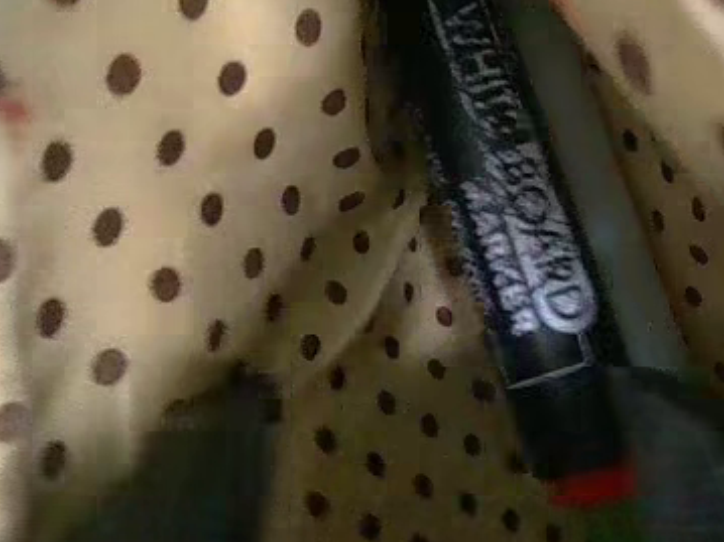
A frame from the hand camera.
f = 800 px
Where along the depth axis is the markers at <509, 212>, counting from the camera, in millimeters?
Roughly 113 mm.
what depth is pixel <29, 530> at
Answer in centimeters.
Roughly 7.2 cm.
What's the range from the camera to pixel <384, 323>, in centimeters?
Roughly 12.9 cm.
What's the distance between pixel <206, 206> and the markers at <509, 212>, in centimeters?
Roughly 4.4 cm.
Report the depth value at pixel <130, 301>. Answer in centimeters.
Roughly 8.2 cm.
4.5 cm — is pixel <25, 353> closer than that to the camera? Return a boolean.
False
